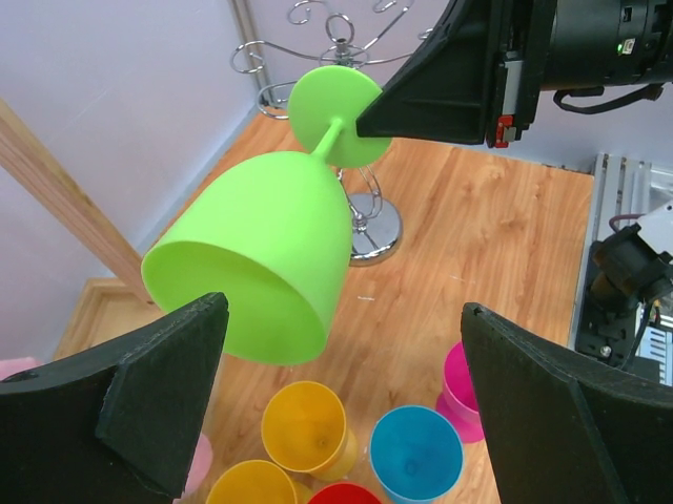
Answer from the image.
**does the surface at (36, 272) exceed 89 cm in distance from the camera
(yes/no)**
No

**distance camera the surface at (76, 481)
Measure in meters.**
0.071

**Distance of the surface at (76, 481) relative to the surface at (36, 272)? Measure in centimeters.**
67.6

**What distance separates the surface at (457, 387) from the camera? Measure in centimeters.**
48.2

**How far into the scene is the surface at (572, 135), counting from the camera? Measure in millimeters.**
766

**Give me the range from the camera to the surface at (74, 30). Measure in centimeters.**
56.1

